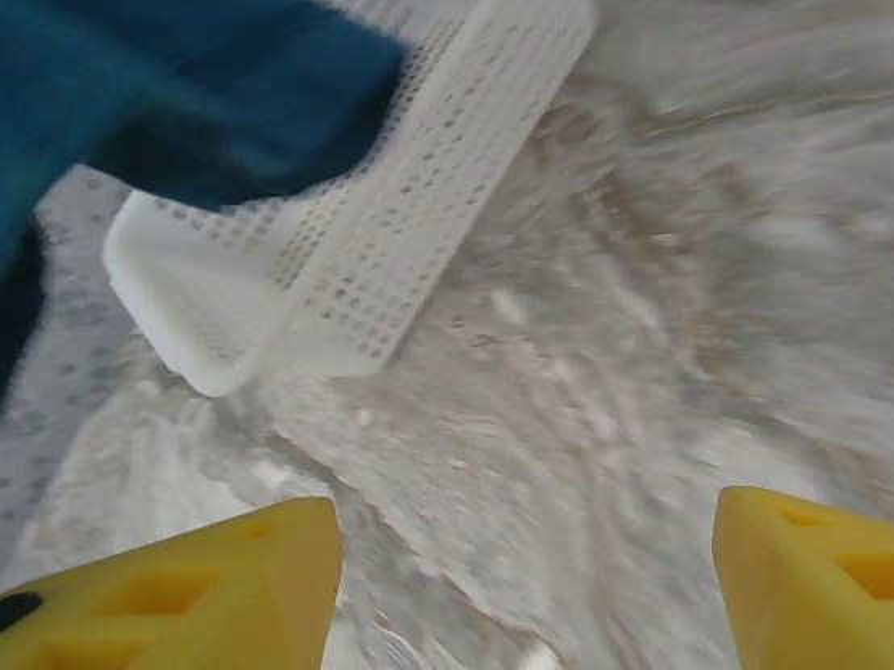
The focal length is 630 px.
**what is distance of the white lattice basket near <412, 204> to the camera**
0.339 m

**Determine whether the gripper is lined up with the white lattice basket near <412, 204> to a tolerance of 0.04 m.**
No

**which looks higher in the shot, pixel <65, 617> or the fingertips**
The fingertips

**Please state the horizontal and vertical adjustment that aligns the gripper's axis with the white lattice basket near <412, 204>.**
Left 0.057 m, down 0.034 m

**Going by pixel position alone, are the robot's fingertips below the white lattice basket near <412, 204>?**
Yes

